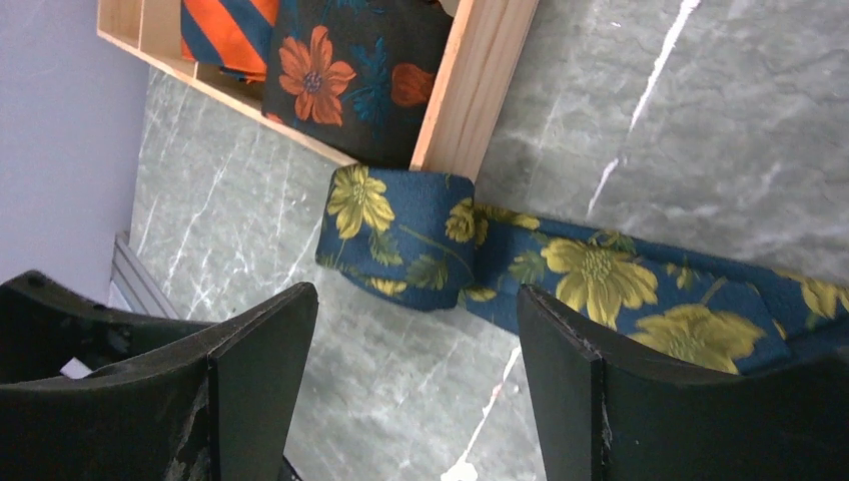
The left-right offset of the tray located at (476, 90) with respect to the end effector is 2.5 cm right.
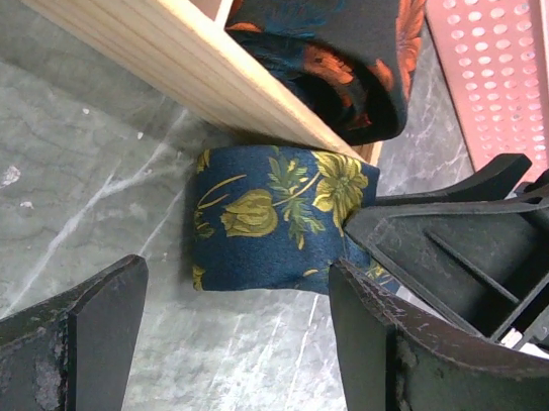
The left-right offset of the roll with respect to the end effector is 1.5 cm right.
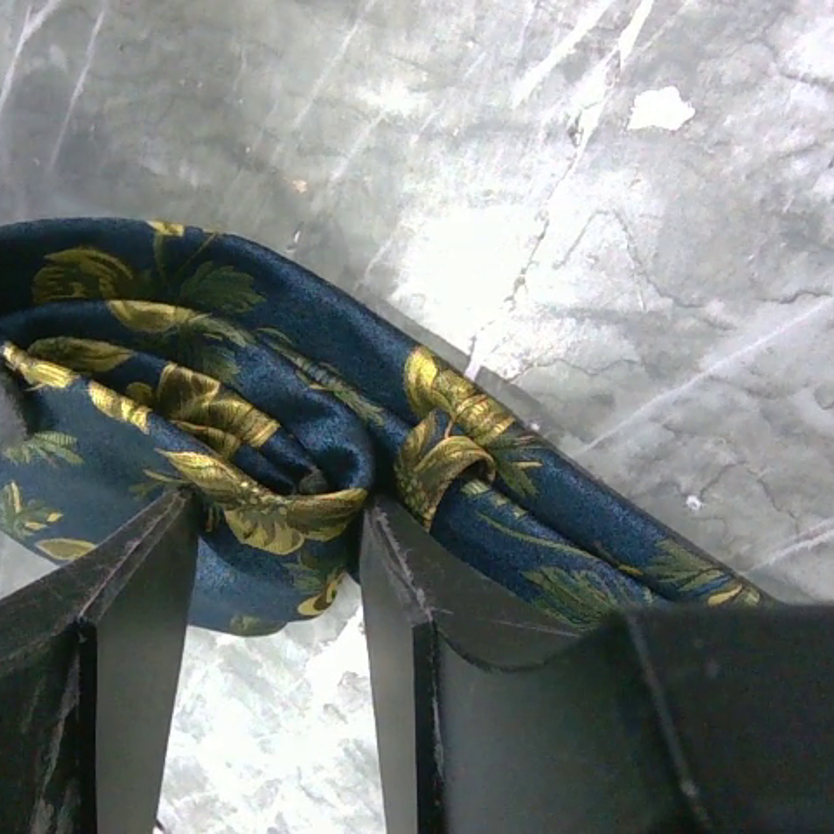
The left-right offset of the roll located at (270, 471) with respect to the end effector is 0.1 cm left.
